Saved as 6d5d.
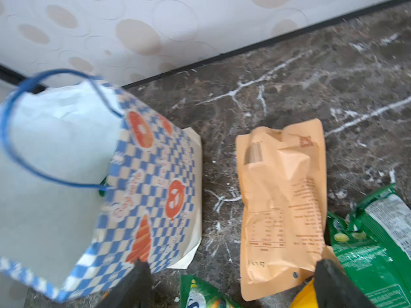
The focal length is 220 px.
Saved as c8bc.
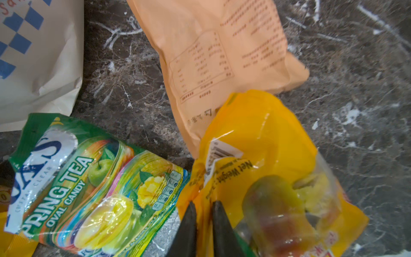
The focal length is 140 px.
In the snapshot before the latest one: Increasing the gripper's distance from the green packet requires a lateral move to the left.
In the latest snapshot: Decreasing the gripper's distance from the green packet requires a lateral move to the left.
